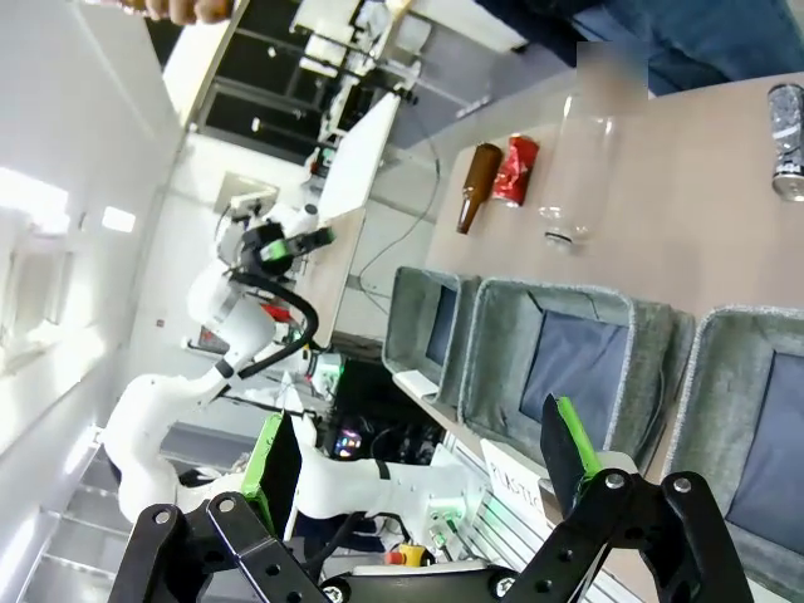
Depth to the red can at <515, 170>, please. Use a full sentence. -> The estimated depth of the red can at <515, 170> from the camera is 774 millimeters.
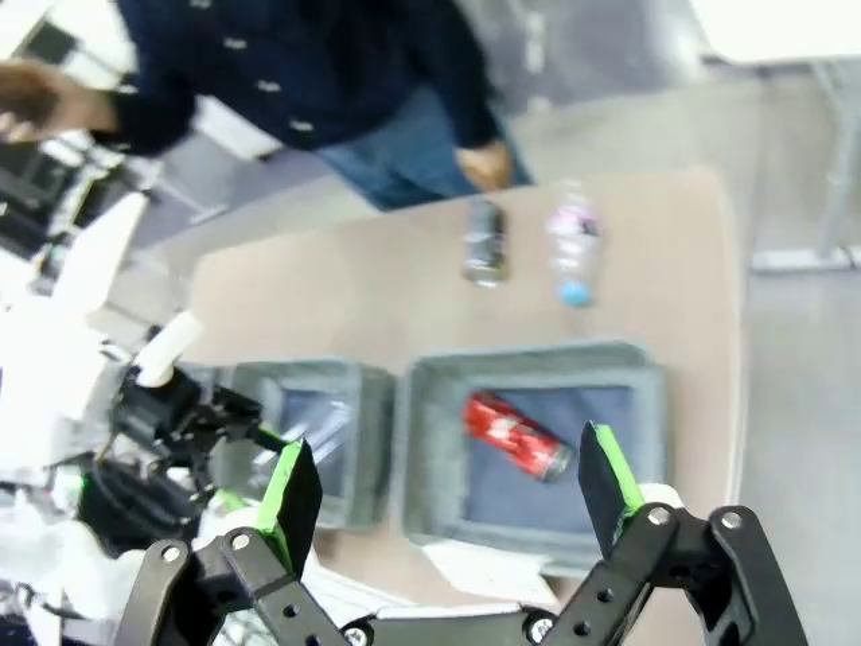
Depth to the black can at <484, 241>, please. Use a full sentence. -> The estimated depth of the black can at <484, 241> from the camera is 648 millimeters.
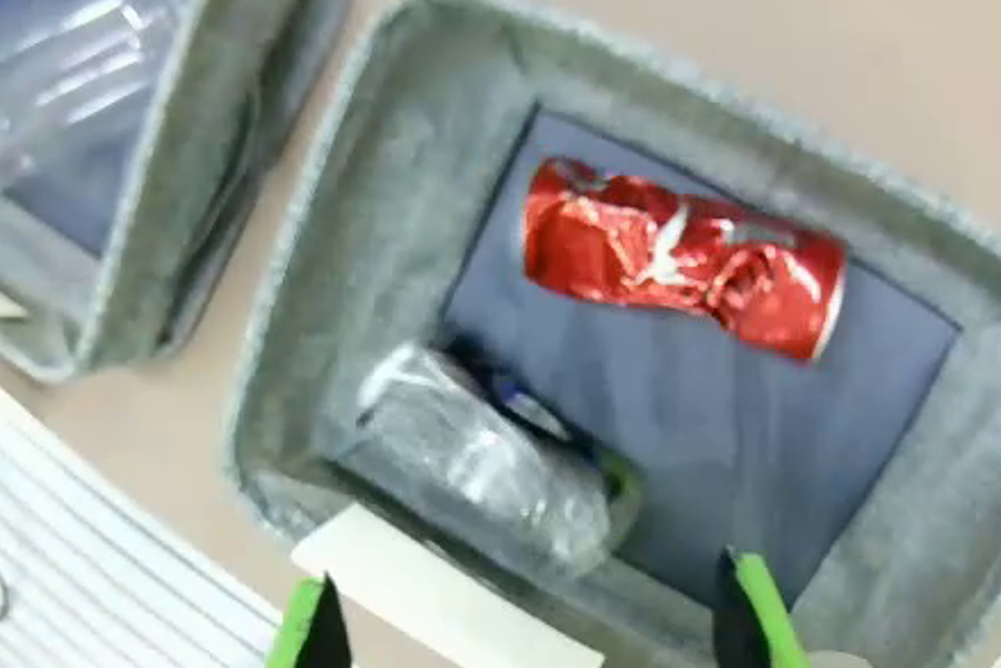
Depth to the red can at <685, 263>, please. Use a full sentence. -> The estimated depth of the red can at <685, 263> from the camera is 286 millimeters.
